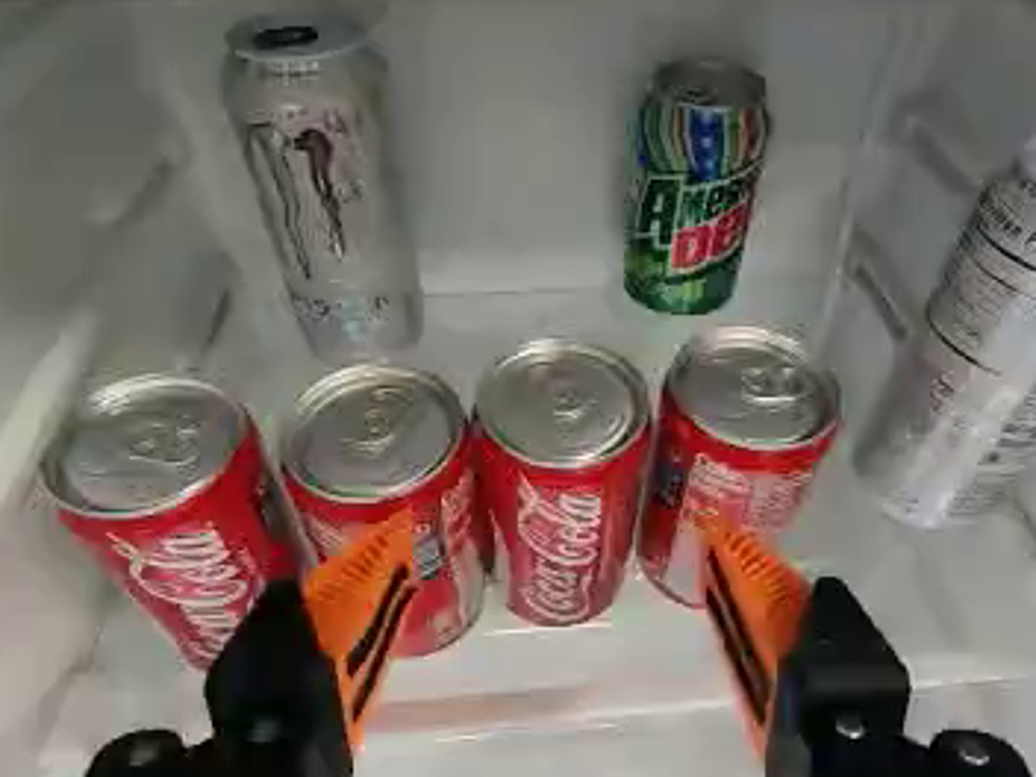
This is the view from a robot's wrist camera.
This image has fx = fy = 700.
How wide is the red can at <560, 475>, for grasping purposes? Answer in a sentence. The red can at <560, 475> has a width of 51 millimeters.
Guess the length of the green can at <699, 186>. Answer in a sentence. Tip to tip, the green can at <699, 186> measures about 127 millimeters.
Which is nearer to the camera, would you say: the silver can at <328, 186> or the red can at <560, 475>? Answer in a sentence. Between the silver can at <328, 186> and the red can at <560, 475>, the lens is nearest to the red can.
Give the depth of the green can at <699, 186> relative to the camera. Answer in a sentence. Along the camera's viewing axis, the green can at <699, 186> is 339 millimeters out.
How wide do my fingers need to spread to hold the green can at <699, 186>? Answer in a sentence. The width of the green can at <699, 186> is 64 millimeters.
